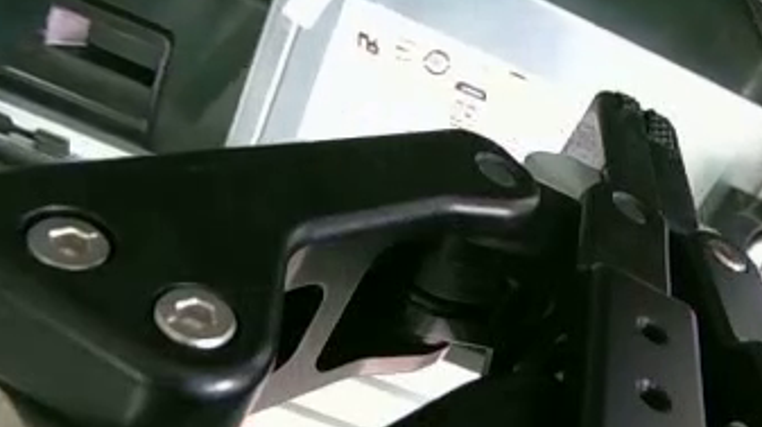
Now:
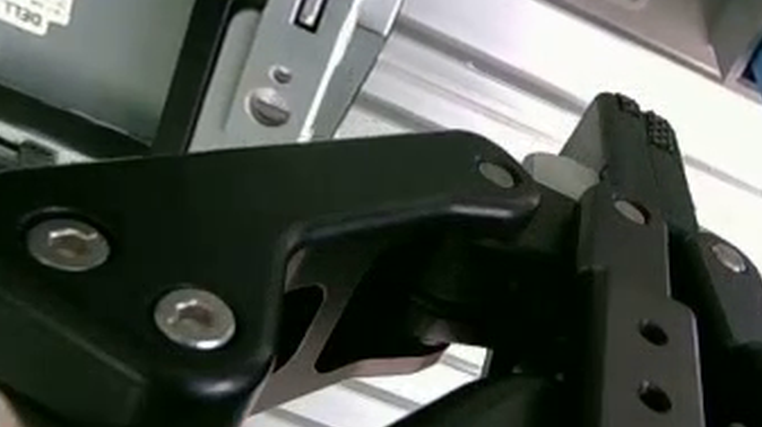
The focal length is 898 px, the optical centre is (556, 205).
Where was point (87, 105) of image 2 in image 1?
hidden
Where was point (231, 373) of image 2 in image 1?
on the gripper
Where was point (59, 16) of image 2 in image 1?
hidden
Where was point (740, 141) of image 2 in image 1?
out of view
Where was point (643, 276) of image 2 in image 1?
on the gripper
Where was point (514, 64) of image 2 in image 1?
out of view
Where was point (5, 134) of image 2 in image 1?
hidden
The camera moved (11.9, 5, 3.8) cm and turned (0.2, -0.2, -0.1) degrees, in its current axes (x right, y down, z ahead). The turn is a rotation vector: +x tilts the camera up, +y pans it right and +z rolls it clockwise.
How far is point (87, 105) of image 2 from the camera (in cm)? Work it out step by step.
Match in image 1: hidden, so can't triangulate
Depth ≈ 21.4 cm
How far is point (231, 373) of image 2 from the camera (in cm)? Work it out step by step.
Match in image 1: it moves with the camera, so can't triangulate
Depth ≈ 7.2 cm
